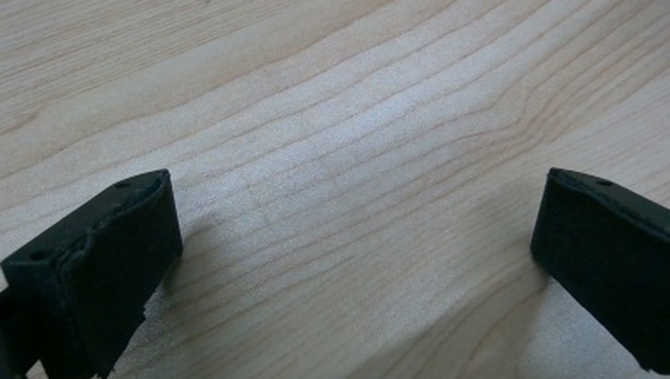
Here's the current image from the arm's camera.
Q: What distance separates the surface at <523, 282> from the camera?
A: About 3.7 in.
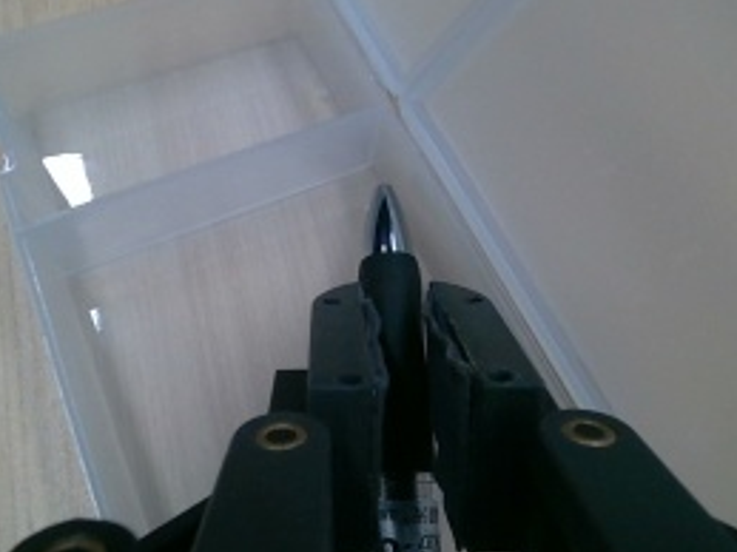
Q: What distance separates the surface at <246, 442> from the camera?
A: About 2.7 in.
